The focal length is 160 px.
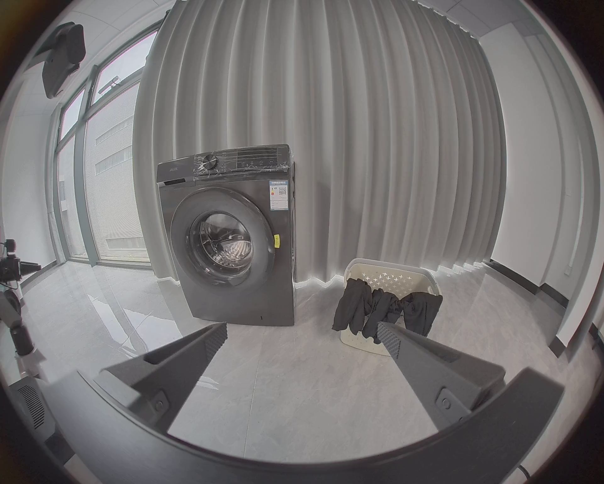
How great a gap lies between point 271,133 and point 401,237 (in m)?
1.17

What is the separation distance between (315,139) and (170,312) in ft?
4.74

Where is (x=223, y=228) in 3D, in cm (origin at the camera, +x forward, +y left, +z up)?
(73.0, 37.1, 6.6)

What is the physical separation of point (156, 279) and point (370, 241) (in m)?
1.85

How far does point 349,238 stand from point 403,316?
71.4cm

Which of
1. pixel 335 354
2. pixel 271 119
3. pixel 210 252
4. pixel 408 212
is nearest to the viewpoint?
pixel 335 354

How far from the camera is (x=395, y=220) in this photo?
1.09 metres

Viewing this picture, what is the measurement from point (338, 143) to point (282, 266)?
79.5 centimetres

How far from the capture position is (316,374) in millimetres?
554

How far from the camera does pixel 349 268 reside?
724 mm

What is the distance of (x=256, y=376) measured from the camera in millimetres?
537

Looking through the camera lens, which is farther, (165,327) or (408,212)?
(408,212)

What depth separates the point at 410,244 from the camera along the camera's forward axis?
116.2cm

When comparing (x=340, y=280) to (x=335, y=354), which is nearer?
(x=335, y=354)

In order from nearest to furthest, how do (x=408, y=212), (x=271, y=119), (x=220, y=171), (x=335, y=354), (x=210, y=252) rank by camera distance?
1. (x=220, y=171)
2. (x=335, y=354)
3. (x=210, y=252)
4. (x=271, y=119)
5. (x=408, y=212)

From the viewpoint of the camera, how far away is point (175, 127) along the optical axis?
77.6 centimetres

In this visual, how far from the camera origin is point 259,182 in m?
0.56

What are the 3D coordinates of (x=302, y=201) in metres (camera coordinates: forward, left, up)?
(1.012, -0.004, 0.258)

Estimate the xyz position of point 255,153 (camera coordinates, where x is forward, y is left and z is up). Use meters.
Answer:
(0.533, 0.167, 0.320)

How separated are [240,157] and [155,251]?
3.956 feet

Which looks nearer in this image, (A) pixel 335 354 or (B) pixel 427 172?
(A) pixel 335 354

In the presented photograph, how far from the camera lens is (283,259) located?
666mm

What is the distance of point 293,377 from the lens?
1.770 feet
